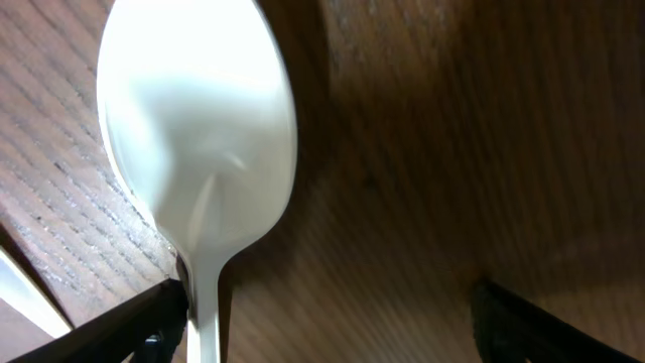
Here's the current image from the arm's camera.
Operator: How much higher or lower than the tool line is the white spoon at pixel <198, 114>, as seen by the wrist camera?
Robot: 2.2 in up.
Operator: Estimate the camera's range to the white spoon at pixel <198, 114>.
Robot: 2.7 in.
